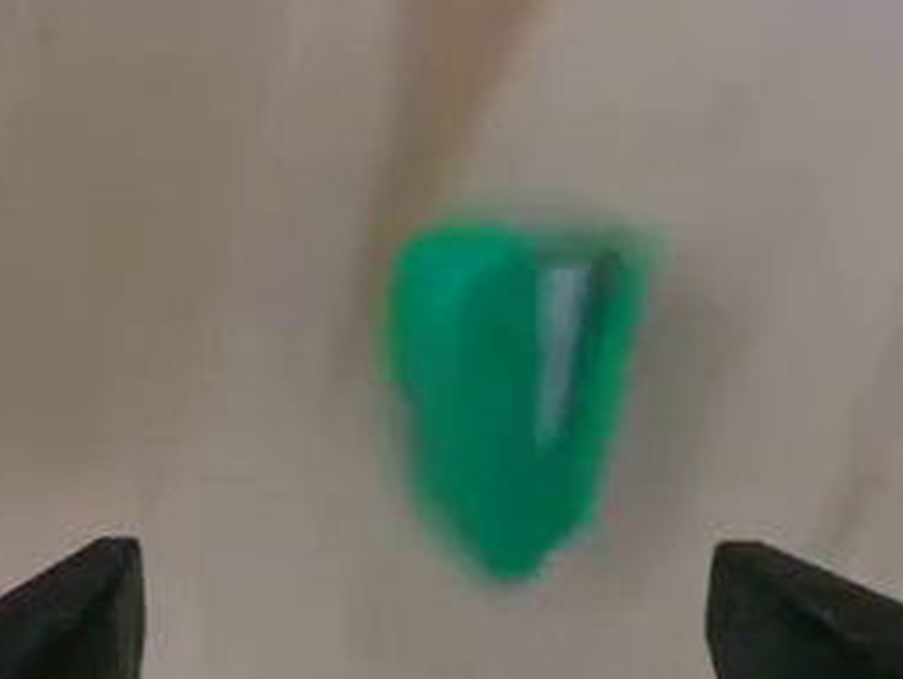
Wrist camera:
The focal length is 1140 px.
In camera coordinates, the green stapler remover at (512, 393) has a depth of 13 centimetres.
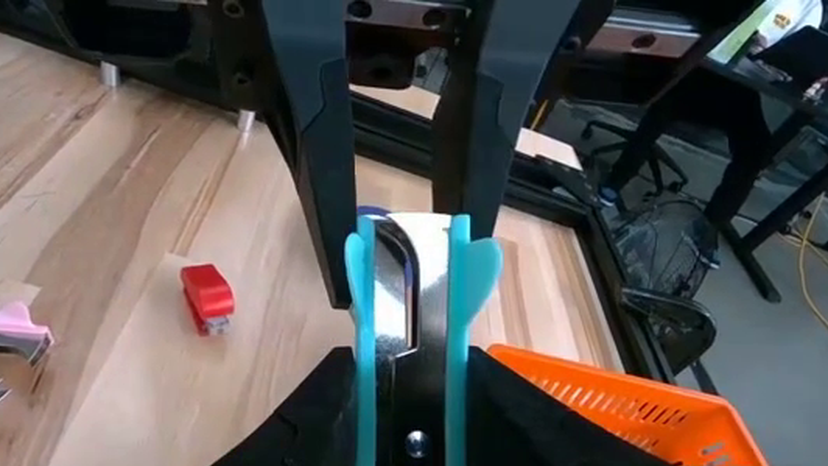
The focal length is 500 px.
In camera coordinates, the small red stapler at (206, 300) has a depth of 25 centimetres.
